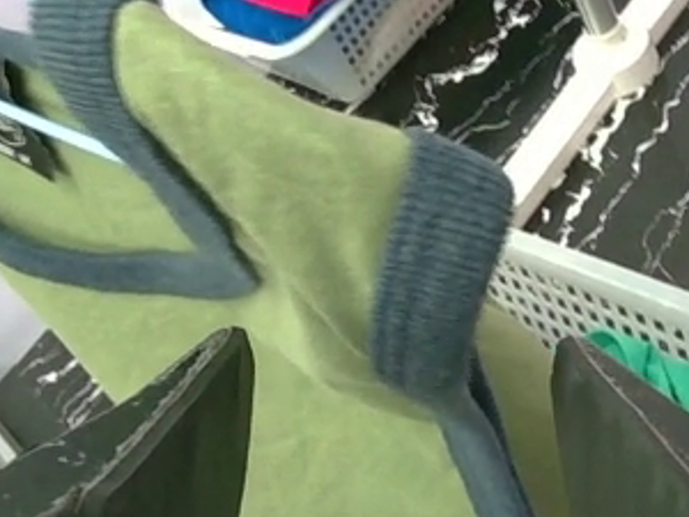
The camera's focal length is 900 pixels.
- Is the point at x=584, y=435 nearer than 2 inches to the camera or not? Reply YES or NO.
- NO
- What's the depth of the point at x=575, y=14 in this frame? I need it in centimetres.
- 72.0 centimetres
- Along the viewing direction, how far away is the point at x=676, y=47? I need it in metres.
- 0.639 metres
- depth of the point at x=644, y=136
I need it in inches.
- 23.9 inches
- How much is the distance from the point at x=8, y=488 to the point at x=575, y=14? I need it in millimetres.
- 705 millimetres
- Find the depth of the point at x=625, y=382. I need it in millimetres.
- 116 millimetres
